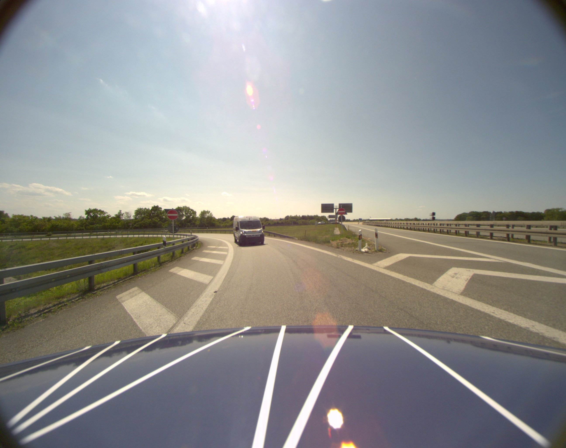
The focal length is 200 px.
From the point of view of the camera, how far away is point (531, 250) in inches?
352

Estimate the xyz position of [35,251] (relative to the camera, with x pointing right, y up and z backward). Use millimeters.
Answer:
(-54542, -5396, -43577)

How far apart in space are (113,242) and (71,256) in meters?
6.89

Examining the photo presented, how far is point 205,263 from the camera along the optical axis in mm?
9444

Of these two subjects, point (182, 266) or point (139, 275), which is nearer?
point (139, 275)

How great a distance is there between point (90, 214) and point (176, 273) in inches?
3900

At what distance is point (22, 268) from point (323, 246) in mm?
56967

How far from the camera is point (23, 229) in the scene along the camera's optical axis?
6653 cm

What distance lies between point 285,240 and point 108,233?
6752cm

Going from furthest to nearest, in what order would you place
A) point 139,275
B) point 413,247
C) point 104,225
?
1. point 104,225
2. point 413,247
3. point 139,275

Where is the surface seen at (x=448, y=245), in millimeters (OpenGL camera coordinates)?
(9322, -1073, -11290)

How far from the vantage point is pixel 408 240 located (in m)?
13.7

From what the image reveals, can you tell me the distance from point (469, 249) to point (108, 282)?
49.4 ft

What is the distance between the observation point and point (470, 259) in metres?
7.43

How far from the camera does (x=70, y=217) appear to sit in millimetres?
76245

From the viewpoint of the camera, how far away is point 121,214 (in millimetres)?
78070

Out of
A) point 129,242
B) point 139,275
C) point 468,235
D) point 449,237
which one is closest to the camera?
point 139,275

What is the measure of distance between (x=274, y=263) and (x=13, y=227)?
106 metres

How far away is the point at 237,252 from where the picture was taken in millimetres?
12676

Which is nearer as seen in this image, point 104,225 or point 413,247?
point 413,247

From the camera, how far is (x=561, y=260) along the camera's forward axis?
6726 millimetres

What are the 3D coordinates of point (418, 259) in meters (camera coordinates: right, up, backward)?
(5.16, -1.29, -7.62)

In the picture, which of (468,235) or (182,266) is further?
(468,235)
